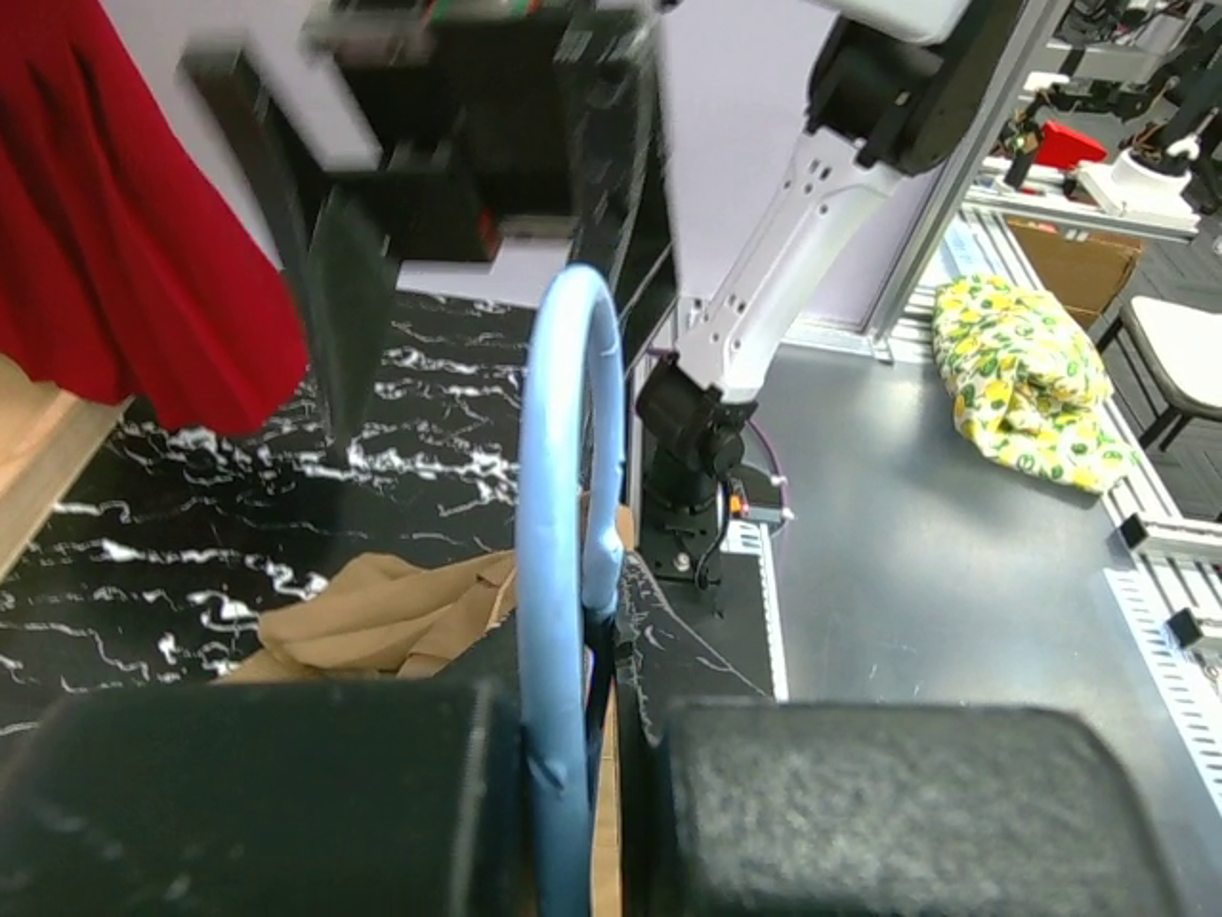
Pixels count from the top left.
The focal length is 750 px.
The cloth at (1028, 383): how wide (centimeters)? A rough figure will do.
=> I'd put it at 17 cm.
